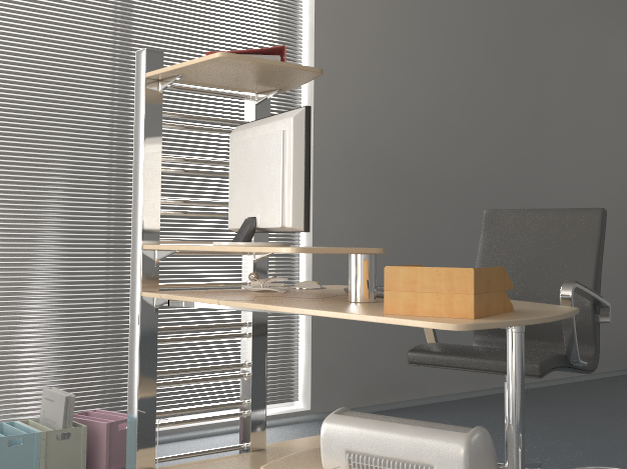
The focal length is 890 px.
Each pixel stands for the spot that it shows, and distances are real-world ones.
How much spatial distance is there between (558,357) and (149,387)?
4.47 feet

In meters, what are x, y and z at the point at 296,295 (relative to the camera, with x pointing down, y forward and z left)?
(0.20, 2.87, 0.05)

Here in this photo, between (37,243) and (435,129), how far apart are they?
2478 mm

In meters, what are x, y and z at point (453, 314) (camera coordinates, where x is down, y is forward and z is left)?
(0.18, 2.08, -0.32)

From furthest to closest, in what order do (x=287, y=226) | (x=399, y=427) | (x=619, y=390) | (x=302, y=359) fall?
(x=619, y=390) → (x=302, y=359) → (x=287, y=226) → (x=399, y=427)

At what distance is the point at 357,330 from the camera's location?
4.80m

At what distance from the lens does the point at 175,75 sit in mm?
2943

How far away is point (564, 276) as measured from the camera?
10.9ft

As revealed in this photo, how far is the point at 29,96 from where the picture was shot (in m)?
3.69

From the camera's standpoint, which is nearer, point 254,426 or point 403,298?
point 403,298

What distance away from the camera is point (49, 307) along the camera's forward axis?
148 inches

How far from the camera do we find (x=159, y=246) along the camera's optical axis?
2887mm

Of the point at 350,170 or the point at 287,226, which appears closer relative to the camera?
the point at 287,226

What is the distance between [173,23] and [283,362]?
1779 mm

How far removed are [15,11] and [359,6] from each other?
6.32ft

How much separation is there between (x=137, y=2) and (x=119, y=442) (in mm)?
1950

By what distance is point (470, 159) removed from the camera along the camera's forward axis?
5402mm

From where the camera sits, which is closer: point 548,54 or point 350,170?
point 350,170

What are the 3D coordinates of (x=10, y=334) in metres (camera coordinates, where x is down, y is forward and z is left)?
(0.41, 3.64, 1.25)

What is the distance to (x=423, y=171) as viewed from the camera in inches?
202

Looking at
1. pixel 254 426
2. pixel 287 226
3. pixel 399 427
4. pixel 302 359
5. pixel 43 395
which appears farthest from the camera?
pixel 302 359

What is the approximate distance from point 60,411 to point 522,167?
3460mm

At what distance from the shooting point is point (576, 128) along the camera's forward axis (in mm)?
6117
